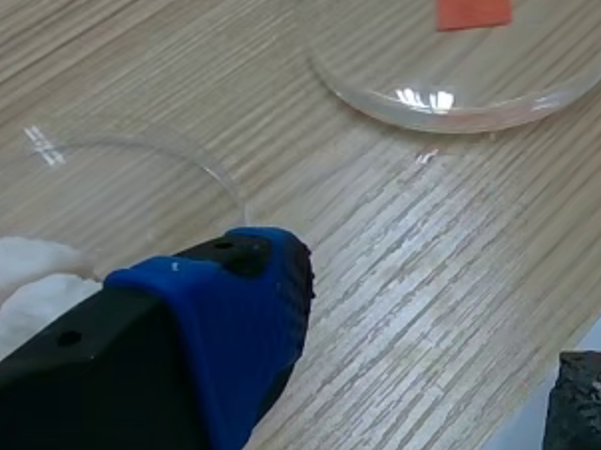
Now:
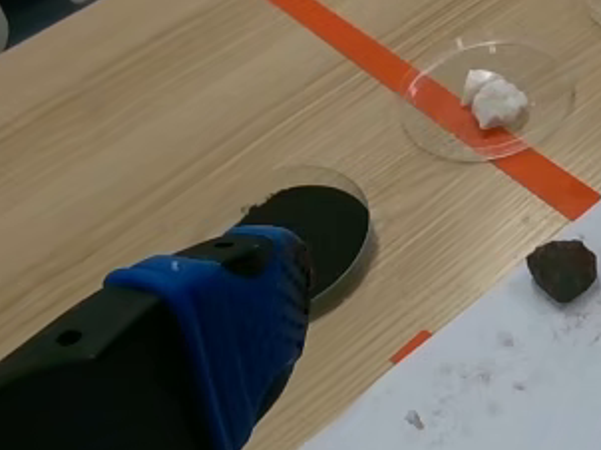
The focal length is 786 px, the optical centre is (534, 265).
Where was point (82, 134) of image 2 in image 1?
out of view
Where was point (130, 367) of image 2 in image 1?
on the gripper
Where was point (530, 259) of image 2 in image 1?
out of view
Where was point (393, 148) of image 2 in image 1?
out of view
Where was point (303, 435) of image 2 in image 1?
out of view
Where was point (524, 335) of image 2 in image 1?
out of view
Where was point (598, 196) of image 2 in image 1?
out of view
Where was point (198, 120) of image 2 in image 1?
out of view
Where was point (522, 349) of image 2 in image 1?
out of view
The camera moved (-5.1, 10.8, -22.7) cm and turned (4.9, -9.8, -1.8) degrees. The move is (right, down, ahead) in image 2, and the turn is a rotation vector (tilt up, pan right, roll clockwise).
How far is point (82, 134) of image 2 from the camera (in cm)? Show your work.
Match in image 1: out of view, so can't triangulate
Depth ≈ 44.1 cm
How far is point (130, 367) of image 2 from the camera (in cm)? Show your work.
Match in image 1: it moves with the camera, so can't triangulate
Depth ≈ 8.0 cm
